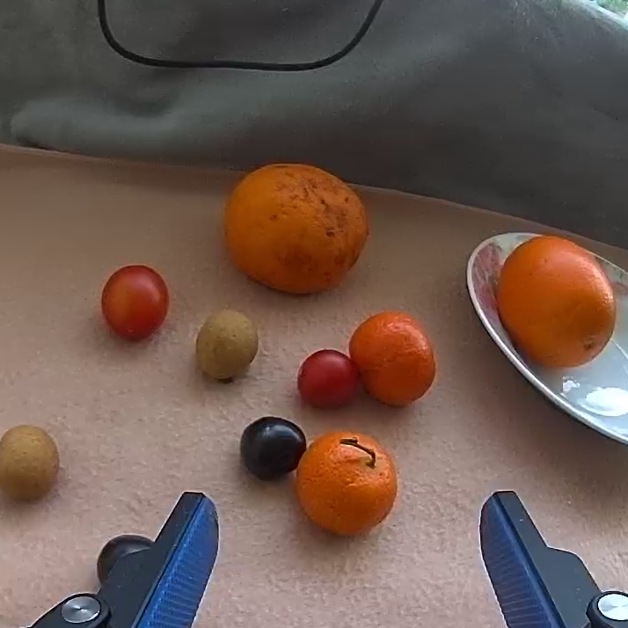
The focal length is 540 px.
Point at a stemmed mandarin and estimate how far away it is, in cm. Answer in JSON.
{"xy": [346, 482], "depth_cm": 17.6}
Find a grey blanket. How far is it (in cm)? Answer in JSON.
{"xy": [370, 47], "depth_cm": 27.8}
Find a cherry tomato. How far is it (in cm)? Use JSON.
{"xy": [134, 302], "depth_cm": 21.5}
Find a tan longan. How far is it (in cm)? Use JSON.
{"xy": [25, 462], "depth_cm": 15.4}
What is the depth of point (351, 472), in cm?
17.8
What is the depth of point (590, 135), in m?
0.335
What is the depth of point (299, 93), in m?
0.286
